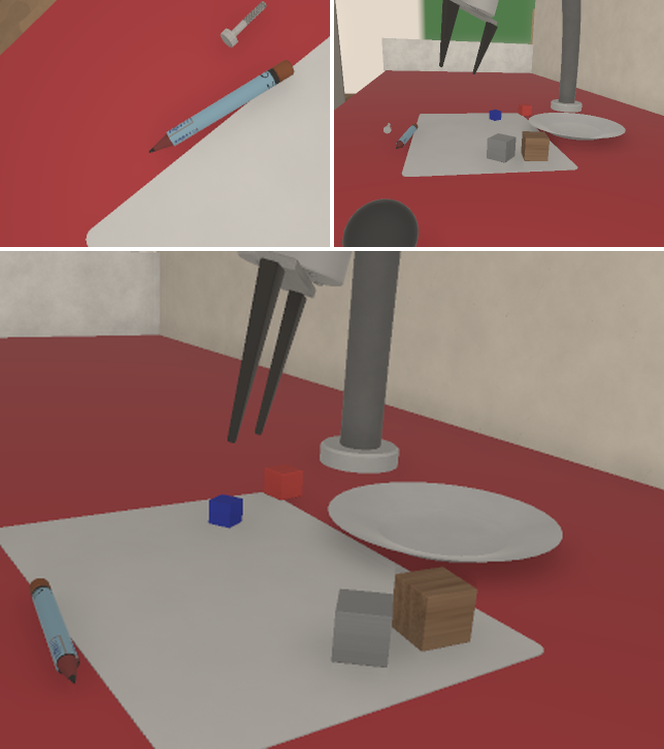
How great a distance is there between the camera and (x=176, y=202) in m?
0.250

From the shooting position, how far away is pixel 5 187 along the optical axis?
0.961 ft

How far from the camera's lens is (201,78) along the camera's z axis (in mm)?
271

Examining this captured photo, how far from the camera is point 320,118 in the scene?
0.238 m

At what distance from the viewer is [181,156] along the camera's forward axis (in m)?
0.259

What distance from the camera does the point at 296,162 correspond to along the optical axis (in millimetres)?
235

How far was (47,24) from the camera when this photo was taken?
322 millimetres
